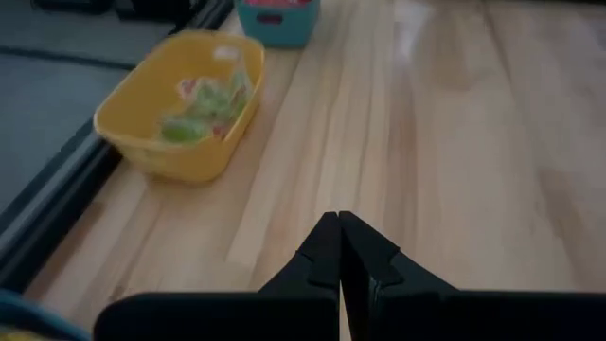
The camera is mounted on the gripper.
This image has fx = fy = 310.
the surface at [60, 230] depth (from camera): 0.237 m
the surface at [386, 118] range from camera: 0.325 m
camera depth of the surface at [116, 18]: 2.151 m
shallower of the surface at [42, 99] and the surface at [190, 271]: The surface at [190, 271]
3D dist the surface at [386, 118] to the surface at [533, 230]: 0.164 m
less depth (the surface at [362, 86] vs the surface at [533, 230]): The surface at [533, 230]
